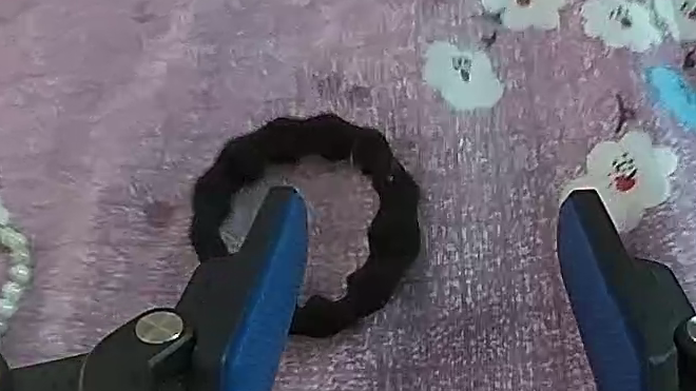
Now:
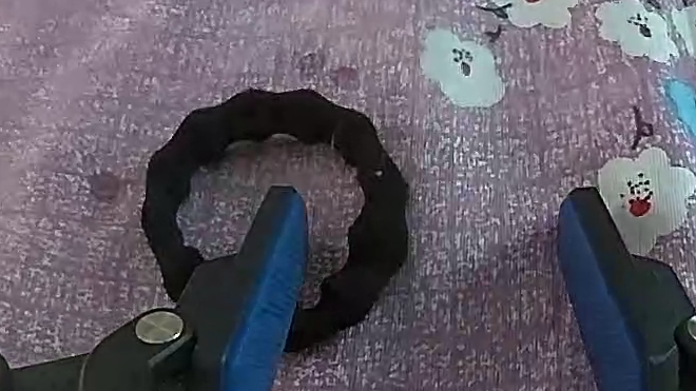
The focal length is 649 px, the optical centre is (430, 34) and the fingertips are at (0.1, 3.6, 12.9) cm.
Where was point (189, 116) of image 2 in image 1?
[226, 144]
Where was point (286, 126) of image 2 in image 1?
[311, 147]
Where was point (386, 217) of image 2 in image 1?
[399, 217]
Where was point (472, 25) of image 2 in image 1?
[469, 34]
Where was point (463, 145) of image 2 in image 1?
[466, 146]
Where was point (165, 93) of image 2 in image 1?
[203, 125]
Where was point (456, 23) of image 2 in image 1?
[453, 34]
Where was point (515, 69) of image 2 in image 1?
[511, 70]
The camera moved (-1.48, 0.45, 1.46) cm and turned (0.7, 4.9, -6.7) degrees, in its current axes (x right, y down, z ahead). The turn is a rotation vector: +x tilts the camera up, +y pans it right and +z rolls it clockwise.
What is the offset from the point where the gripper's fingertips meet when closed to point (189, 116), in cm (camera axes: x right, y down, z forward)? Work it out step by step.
Match in image 1: (226, 144)
Lens distortion: small
Without the rotation = (226, 144) rotated by (-0.7, -4.9, 6.7) degrees = (150, 127)
Disparity in x = 150 - 189 = -39 px
Pixels from centre = 150 - 430 = -280 px
Depth = (focal length * move right - pixels from centre * move ahead) / disparity = (649 * (-1.48) - (-280) * 1.46) / (-39) = (-960.52 - (-408.8)) / (-39) = -551.72 / (-39) = 14.1 cm
Right of the camera: about -5.6 cm
Down from the camera: about 1.9 cm
Offset = (right, down, depth) - fingertips = (-5.6, 1.9, 14.1) - (0.1, 3.6, 12.9) = (-5.7, -1.7, 1.2) cm
Is that point where the fingertips would close? no
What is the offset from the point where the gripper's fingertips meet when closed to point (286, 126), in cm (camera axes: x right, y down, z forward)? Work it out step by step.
Match in image 1: (311, 147)
Lens distortion: small
Without the rotation = (311, 147) rotated by (-0.7, -4.9, 6.7) degrees = (239, 139)
Disparity in x = 239 - 286 = -47 px
Pixels from centre = 239 - 430 = -191 px
Depth = (focal length * move right - pixels from centre * move ahead) / disparity = (649 * (-1.48) - (-191) * 1.46) / (-47) = (-960.52 - (-278.86)) / (-47) = -681.66 / (-47) = 14.5 cm
Right of the camera = (x - centre x) * depth / focal length = (286 - 430) * 14.5 / 649 = -3.2 cm
Down from the camera = (y - centre y) * depth / focal length = (126 - 34) * 14.5 / 649 = 2.1 cm
Offset = (right, down, depth) - fingertips = (-3.2, 2.1, 14.5) - (0.1, 3.6, 12.9) = (-3.3, -1.5, 1.6) cm
Is that point where the fingertips would close? no
